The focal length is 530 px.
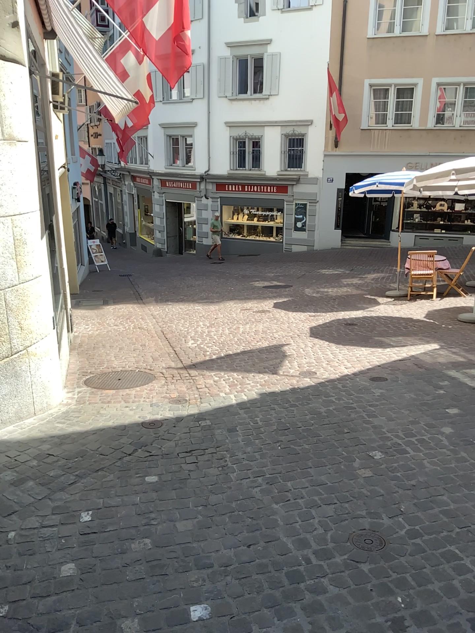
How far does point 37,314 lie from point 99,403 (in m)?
0.92

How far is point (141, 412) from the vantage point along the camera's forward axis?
4355mm

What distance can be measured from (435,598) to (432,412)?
2150mm

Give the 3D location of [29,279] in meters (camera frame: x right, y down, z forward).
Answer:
(-1.60, -0.27, 4.04)

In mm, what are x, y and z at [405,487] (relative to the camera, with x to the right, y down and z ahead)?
(979, 1010, 3086)

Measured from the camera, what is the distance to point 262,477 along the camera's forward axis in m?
3.29

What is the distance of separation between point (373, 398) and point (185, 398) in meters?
1.65

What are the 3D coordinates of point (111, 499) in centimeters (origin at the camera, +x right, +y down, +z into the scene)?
(-73, 107, 304)

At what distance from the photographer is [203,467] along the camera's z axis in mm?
3432

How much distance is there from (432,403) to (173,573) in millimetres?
2770

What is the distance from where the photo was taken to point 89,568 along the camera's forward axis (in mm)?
2463

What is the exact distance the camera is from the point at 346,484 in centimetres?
314

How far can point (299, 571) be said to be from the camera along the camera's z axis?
2.41 metres

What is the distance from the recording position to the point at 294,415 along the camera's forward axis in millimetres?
4250

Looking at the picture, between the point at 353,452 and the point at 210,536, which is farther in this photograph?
the point at 353,452

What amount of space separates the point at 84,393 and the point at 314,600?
119 inches

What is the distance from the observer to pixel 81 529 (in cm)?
276

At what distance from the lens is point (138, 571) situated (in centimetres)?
244

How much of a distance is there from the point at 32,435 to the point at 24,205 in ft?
5.48
